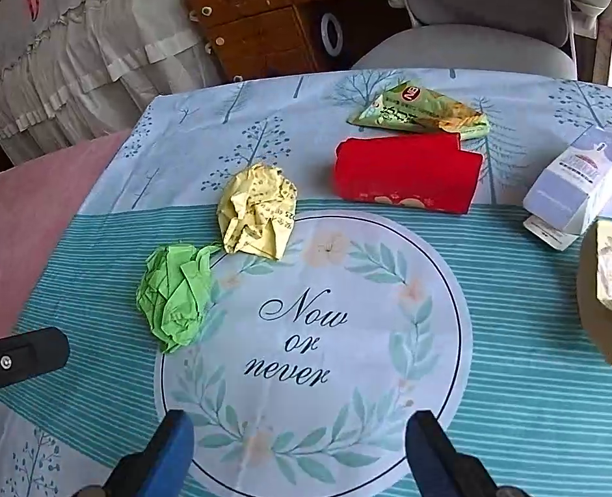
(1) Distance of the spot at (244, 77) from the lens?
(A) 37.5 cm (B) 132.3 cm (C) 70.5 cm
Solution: B
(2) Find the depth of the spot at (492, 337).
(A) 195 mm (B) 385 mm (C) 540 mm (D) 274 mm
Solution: A
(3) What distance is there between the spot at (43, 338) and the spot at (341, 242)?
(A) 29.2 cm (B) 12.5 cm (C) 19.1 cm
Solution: C
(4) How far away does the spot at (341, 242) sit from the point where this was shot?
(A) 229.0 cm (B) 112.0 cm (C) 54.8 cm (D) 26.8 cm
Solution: D
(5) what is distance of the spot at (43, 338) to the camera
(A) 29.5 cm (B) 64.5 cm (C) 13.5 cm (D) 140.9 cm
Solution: C
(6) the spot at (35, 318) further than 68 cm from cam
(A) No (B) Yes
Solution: A
